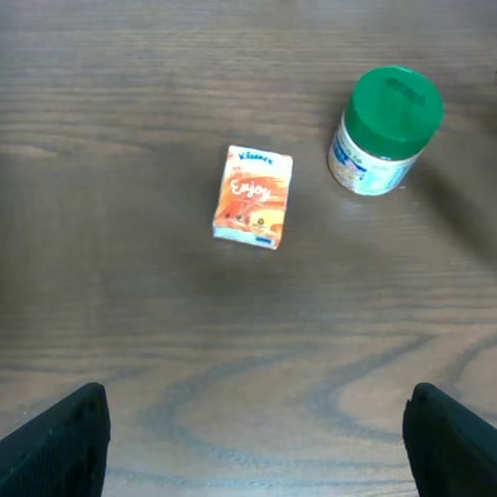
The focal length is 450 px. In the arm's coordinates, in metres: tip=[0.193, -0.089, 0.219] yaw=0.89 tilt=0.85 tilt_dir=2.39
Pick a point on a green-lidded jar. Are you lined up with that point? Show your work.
Green-lidded jar: at (391, 122)
Where the gripper would land if lowered vertically: (224, 426)
Error right in the image ≈ 0.106 m
Error up in the image ≈ 0.194 m
Image right, in the arm's axes = (cos(yaw), sin(yaw)) = (cos(0.89), sin(0.89)) = (0.629, 0.777)
Image up, in the arm's axes = (-sin(yaw), cos(yaw)) = (-0.777, 0.629)
Move = error right * image right + error up * image up = 0.106 * (0.629, 0.777) + 0.194 * (-0.777, 0.629) = (-0.084, 0.204) m
Target = tip + move = (0.193, -0.089) + (-0.084, 0.204) = (0.109, 0.115) m
Length of the move = sqrt((-0.084)^2 + 0.204^2) = 0.221 m
Lined up (within 0.02 m)? 0.221 >= 0.02, so no
